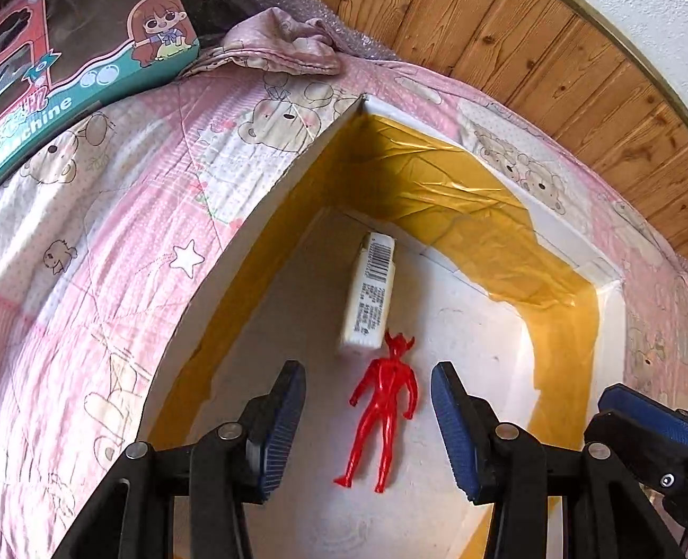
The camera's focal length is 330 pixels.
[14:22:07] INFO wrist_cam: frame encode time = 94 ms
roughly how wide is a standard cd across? a standard cd is about 12 centimetres across.
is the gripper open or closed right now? it's open
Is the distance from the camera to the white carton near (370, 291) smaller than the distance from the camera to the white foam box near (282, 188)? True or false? false
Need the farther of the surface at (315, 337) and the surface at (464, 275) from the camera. surface at (464, 275)
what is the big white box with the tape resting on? the pink patterned cloth
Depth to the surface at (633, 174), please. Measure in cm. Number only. 35.9
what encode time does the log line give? the log gives an encode time of 94 ms.
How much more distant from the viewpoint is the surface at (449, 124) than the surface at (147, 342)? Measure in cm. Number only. 15.3
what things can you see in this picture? a red horned figure and a small white item with a barcode in a white box lined with yellow tape, plus black and blue gripper fingers, a pink patterned cloth, a teal package and a wooden panel.
